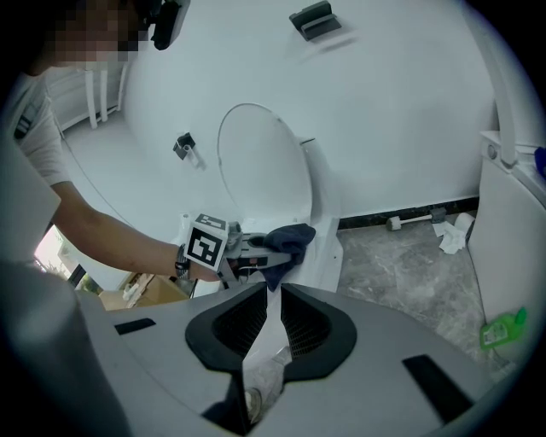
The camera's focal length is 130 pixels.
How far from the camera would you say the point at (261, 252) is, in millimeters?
219
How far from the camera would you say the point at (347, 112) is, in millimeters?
405
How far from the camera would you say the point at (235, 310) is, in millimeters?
68
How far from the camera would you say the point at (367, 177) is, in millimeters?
549
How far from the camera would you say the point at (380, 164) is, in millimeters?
478
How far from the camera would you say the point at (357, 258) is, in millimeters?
604
